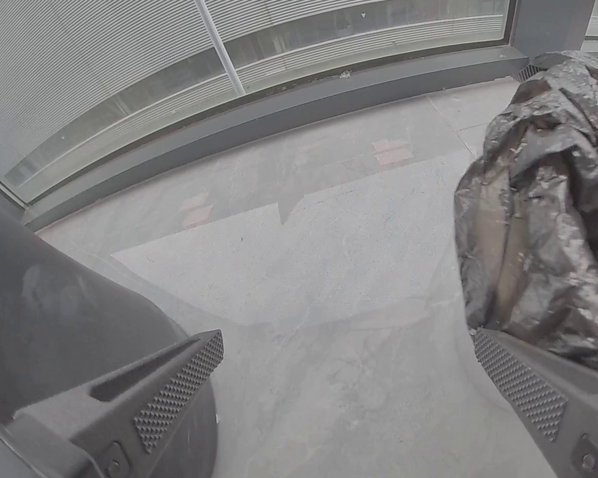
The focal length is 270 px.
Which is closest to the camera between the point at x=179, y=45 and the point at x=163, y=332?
the point at x=163, y=332
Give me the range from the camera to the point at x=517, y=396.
roughly 0.061 m
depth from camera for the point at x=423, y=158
roughly 0.367 m
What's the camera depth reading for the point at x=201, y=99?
roughly 0.503 m
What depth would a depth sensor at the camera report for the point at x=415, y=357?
roughly 0.249 m
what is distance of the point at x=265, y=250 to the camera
roughly 0.373 m
